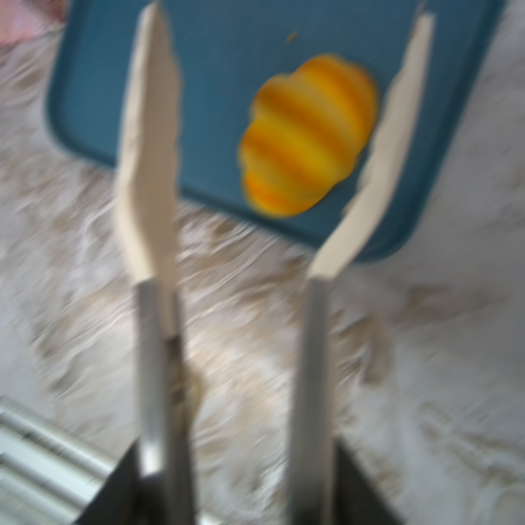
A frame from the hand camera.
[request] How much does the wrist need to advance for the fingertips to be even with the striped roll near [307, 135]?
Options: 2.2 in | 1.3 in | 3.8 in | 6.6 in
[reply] 3.8 in
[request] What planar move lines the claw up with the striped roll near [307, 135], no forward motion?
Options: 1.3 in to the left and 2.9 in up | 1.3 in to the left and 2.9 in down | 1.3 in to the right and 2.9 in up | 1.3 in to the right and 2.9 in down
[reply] 1.3 in to the right and 2.9 in up
